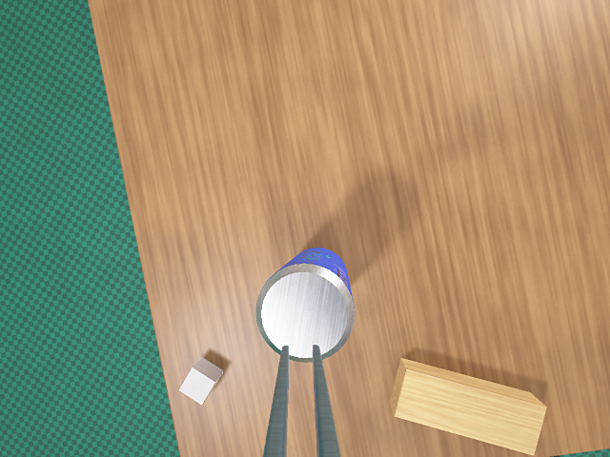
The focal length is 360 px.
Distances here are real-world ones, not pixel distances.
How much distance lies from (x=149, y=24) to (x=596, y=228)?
1.418 ft

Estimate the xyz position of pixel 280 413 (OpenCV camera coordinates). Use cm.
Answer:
(-0.6, 4.9, 9.5)

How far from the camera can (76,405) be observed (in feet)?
3.623

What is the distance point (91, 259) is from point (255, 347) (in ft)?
3.213

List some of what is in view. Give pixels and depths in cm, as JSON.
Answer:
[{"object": "can", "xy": [307, 306], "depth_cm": 18.6}, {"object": "block", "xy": [201, 380], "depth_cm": 30.6}]

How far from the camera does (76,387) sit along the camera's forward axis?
1104mm

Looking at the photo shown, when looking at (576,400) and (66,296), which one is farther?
(66,296)

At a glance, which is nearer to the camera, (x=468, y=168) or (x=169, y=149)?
(x=468, y=168)

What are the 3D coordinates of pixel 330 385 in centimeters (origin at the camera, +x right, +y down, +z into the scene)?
(2.3, 14.1, 32.0)

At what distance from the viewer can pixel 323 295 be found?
0.606 feet

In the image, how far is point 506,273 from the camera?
305mm

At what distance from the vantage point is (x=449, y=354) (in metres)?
0.310

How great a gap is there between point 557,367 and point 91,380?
1.234m

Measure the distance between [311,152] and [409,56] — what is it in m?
0.118

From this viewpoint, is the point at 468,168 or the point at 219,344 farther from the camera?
the point at 219,344

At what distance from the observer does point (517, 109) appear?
0.302m

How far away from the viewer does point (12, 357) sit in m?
1.122

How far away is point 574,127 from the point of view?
0.298 meters
